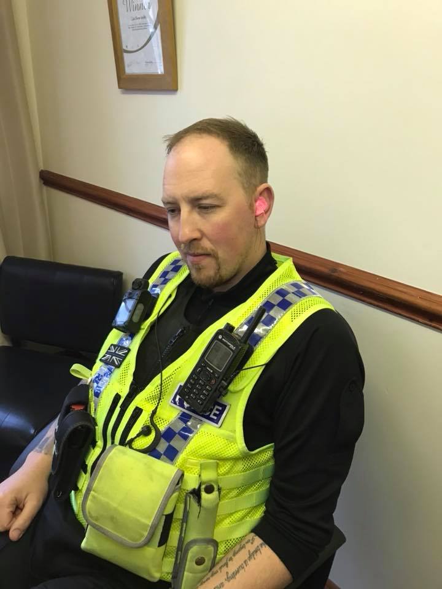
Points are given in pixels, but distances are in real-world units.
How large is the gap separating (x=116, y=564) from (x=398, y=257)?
88 cm

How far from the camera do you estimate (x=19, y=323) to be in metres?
1.89

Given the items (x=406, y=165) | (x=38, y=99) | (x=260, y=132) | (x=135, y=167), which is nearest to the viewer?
(x=406, y=165)

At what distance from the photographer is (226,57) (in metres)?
1.26

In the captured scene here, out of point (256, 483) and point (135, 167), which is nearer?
point (256, 483)

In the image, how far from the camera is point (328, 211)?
44.4 inches

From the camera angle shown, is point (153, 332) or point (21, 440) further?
point (21, 440)

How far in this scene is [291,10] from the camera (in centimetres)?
108

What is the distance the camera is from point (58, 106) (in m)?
1.96

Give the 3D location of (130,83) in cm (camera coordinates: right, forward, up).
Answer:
(-32, 158, 74)

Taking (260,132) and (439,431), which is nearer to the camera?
(439,431)

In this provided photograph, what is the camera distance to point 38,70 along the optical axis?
199cm

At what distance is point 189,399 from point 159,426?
113 millimetres

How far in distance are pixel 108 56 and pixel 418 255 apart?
4.41 feet

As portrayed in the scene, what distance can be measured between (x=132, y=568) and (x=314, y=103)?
1083 millimetres

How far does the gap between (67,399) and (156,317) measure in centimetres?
28

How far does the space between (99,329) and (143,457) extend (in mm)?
1040

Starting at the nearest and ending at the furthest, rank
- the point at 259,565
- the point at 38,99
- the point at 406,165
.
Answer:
the point at 259,565 < the point at 406,165 < the point at 38,99

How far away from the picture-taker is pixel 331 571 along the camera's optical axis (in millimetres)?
1382

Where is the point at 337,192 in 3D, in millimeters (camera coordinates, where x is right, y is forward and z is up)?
(285, 1094, 249)

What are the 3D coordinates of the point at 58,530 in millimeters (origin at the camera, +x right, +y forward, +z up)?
(-350, 968, -509)

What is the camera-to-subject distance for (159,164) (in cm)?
162

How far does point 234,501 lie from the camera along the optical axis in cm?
87
